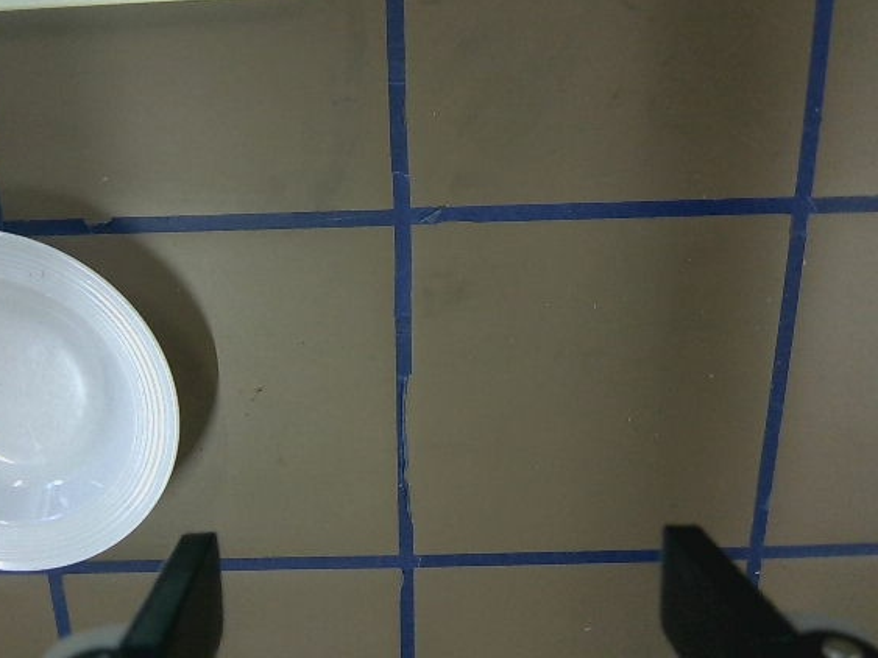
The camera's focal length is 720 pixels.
Q1. Does the plate located at column 30, row 401 appear on the left or right relative to the tool tip?
A1. left

Q2. Suppose you drive the end effector forward by 60 cm. Would you still come up short of the plate located at column 30, row 401? (yes/no)
A2. No

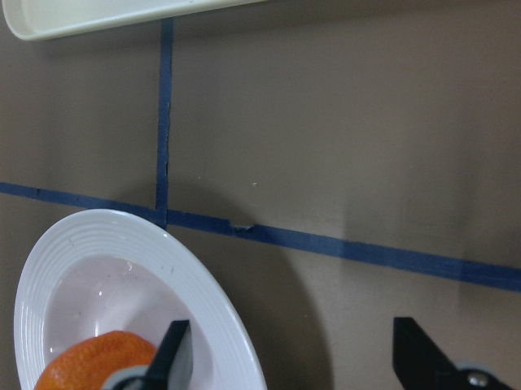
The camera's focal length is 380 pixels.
Q3. Does the orange appear on the left or right relative to the tool tip?
A3. left

Q4. Suppose you drive the end effector forward by 20 cm. Would you still come up short of the plate located at column 106, row 271? (yes/no)
A4. No

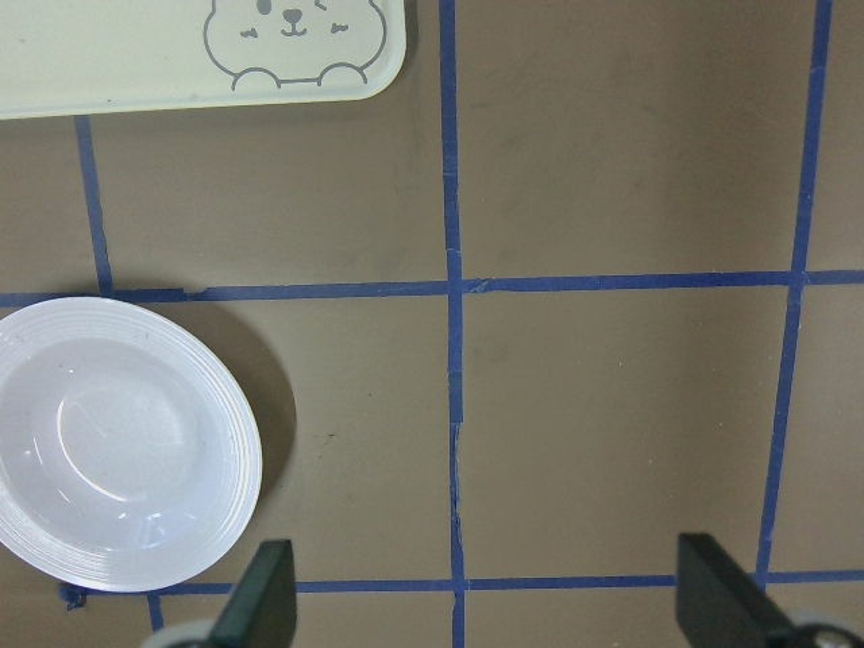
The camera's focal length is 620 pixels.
Q5. Does the plate located at column 130, row 444 appear on the left or right relative to the tool tip?
A5. left

Q6. Suppose you drive the end effector forward by 60 cm. Would you still come up short of the plate located at column 130, row 444? (yes/no)
A6. No

